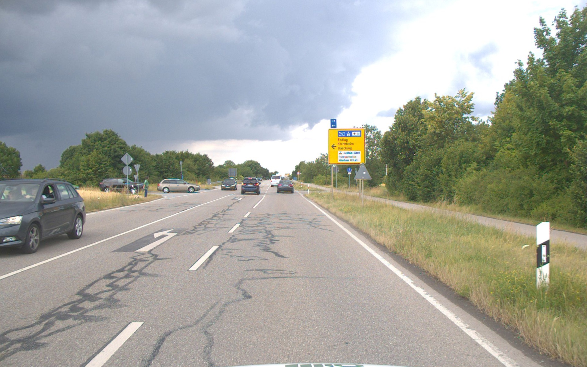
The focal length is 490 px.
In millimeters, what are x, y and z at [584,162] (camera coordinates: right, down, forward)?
(9239, -543, 15936)

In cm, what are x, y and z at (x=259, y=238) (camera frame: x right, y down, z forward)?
(-99, 142, 1270)

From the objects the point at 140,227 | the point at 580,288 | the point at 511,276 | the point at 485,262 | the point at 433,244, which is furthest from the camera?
the point at 140,227

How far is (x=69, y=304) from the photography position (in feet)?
19.4

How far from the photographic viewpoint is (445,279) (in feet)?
24.3

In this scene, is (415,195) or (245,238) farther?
(415,195)

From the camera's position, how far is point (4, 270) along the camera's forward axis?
8.19 meters

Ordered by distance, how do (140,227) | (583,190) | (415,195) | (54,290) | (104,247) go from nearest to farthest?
(54,290), (104,247), (140,227), (583,190), (415,195)

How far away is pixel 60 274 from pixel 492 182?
21852 millimetres

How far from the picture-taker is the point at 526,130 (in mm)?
21283

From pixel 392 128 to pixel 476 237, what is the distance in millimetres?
32613

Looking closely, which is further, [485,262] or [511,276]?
[485,262]

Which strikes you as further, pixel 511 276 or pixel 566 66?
pixel 566 66

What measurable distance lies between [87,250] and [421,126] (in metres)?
34.9

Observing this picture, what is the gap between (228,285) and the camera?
7063mm

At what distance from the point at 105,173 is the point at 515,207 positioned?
7095 cm

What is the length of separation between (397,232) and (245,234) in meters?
4.15

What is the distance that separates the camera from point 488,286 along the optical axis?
20.3 ft

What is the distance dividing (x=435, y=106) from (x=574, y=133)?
709 inches

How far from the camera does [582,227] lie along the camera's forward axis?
1551 centimetres

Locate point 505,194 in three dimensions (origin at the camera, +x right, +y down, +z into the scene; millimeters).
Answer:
(9498, 610, 22644)

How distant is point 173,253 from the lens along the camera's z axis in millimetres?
9946

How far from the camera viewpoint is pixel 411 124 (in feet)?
139
